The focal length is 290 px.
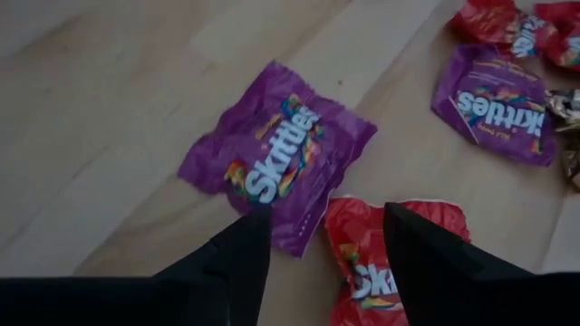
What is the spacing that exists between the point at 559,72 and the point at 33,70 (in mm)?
332

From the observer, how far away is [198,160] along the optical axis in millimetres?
133

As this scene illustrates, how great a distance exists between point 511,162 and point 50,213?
243 millimetres

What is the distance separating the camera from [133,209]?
0.405 feet

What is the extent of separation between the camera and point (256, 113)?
0.144 m

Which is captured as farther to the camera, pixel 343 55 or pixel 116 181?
pixel 343 55

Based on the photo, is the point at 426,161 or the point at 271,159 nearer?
the point at 271,159

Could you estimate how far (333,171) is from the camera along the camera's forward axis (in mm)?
141

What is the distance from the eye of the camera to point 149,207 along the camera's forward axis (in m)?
0.125

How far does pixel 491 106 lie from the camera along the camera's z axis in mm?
176

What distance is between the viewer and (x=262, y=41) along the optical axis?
0.165m

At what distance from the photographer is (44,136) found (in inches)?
4.89

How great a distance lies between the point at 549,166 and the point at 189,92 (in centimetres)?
22.4

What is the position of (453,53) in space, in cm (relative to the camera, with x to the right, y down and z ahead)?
(10.3, -7.0, 18.6)

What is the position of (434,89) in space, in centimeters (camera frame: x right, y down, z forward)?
(9.0, -4.7, 18.5)

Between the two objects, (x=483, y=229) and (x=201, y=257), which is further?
(x=483, y=229)

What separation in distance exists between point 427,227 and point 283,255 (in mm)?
70
